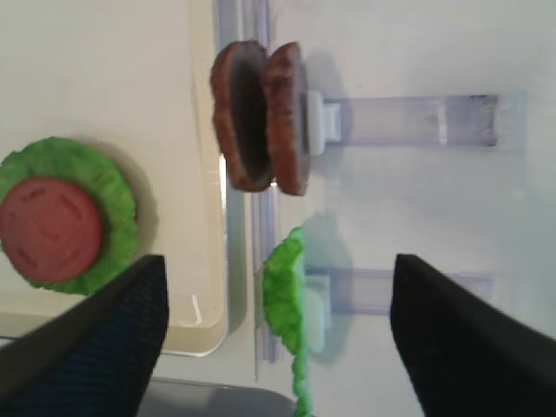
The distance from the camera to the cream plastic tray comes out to 32 cm.
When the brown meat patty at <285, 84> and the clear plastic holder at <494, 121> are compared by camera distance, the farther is the clear plastic holder.
